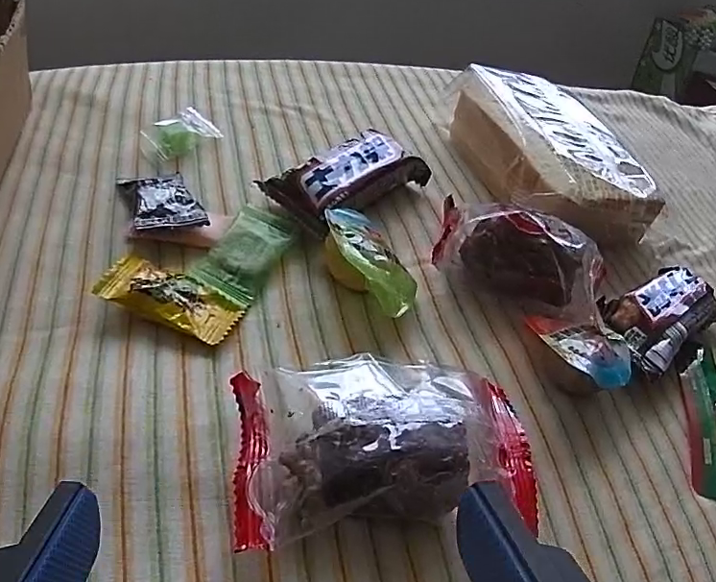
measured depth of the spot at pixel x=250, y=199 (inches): 9.7
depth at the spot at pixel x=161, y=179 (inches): 9.0
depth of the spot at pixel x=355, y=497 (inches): 5.4
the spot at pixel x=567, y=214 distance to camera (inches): 9.9
